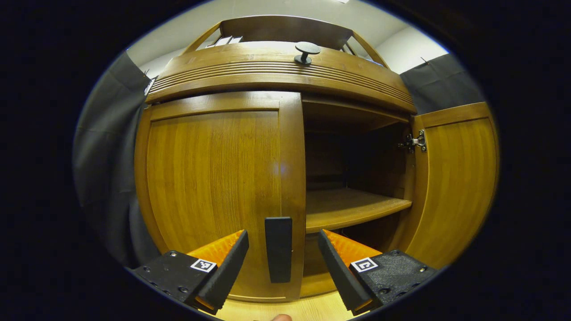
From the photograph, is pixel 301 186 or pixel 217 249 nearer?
pixel 217 249

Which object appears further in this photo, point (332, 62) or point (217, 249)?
point (332, 62)

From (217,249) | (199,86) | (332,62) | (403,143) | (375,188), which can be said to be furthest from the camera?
(375,188)

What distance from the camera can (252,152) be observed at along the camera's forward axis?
6.94 inches

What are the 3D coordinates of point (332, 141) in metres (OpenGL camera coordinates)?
(0.182, 0.090, -0.515)

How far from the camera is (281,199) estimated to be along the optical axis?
0.592 ft

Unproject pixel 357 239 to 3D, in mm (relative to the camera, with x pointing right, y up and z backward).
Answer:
(275, -328, -409)

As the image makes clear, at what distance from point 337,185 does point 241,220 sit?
1.467 feet

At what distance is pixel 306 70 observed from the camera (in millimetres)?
183

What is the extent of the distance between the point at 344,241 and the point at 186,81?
323mm

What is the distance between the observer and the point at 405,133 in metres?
0.248

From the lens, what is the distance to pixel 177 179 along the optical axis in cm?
15.7

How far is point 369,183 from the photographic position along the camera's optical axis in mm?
408

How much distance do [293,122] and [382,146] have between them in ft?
1.029

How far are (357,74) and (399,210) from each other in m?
0.333

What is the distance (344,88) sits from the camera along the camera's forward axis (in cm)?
18.8

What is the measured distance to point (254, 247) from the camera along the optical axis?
0.172 m

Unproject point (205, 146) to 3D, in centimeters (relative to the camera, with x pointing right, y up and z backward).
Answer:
(-10.3, 2.4, -16.5)

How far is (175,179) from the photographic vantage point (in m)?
0.157

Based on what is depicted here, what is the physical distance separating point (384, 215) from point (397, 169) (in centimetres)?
15.5

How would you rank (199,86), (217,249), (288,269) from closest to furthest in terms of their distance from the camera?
(217,249)
(288,269)
(199,86)

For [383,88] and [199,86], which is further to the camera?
[383,88]

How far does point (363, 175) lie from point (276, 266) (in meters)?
0.430
